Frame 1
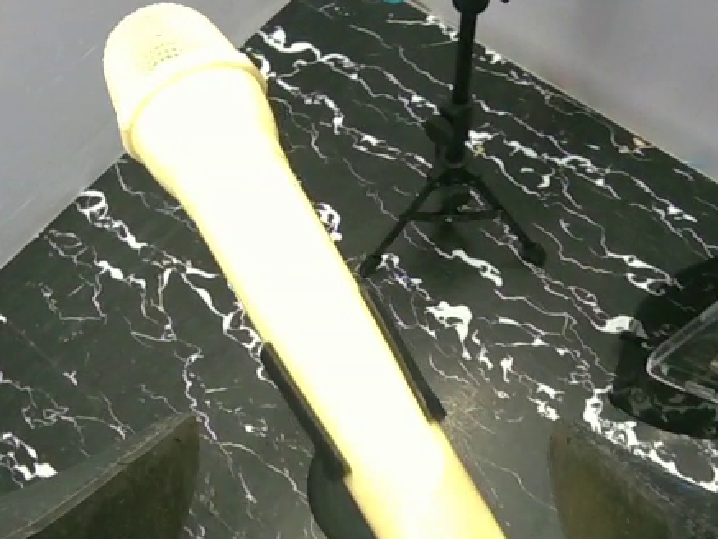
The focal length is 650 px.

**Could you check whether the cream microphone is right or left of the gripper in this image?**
Left

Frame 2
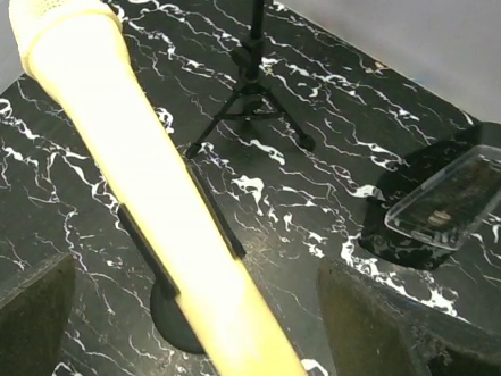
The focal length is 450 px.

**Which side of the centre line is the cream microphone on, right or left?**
Left

